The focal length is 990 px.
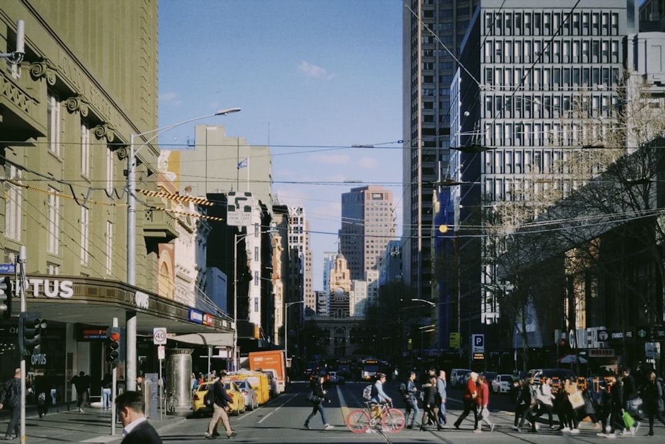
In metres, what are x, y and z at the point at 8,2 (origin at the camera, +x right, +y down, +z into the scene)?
(-8.85, -5.98, 27.06)

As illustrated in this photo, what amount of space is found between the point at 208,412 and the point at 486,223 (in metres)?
33.0

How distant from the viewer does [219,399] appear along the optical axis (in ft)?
83.6

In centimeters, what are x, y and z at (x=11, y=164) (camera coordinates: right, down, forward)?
(-917, -163, 2828)

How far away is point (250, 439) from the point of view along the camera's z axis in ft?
79.6

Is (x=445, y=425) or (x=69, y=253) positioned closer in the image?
(x=445, y=425)

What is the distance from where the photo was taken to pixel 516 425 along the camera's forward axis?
27766mm

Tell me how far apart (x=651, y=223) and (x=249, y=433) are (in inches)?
912

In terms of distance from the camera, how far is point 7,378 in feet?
106

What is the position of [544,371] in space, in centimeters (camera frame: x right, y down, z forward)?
(958, 677, 4475)

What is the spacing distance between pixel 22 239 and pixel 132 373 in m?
6.46

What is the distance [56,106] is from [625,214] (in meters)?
23.3

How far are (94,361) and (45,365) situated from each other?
8.67 meters

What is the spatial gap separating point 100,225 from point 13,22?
13178 millimetres

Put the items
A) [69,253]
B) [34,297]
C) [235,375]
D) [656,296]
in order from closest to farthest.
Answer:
[34,297] < [69,253] < [235,375] < [656,296]

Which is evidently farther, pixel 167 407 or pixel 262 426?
pixel 167 407

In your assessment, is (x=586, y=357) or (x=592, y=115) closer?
(x=592, y=115)

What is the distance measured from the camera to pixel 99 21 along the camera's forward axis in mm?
40188

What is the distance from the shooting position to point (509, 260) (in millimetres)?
64125

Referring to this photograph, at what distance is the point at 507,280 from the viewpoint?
220 feet

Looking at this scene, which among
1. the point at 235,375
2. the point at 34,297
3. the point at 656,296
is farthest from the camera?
the point at 656,296

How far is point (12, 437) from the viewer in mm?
24938

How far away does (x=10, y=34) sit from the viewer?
2839 cm
